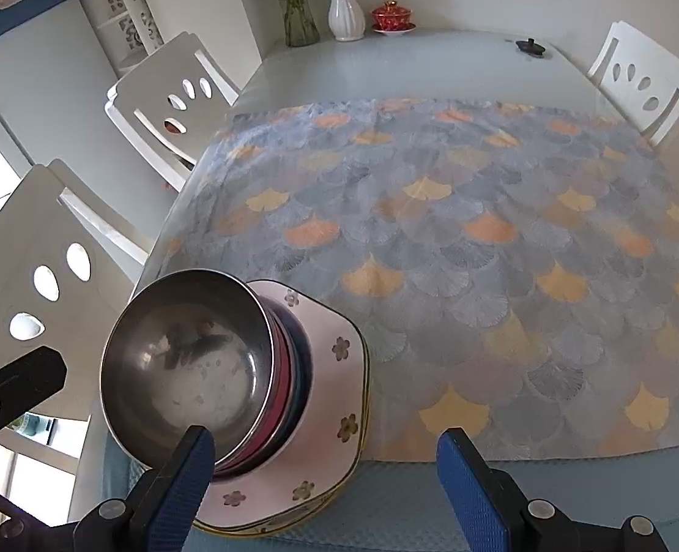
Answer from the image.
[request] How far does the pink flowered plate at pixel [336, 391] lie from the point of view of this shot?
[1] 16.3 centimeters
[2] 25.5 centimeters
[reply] 2
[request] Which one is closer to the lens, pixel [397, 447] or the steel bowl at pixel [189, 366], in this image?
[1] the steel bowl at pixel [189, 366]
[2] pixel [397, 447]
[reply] 1
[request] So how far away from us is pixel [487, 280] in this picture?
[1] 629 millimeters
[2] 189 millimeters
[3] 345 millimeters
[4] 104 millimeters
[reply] 3
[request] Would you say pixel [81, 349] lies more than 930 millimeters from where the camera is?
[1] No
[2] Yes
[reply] 1
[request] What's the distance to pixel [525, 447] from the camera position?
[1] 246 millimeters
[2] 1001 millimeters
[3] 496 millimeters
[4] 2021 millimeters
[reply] 1
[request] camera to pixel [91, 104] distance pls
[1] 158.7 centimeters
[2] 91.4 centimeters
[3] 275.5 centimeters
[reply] 2
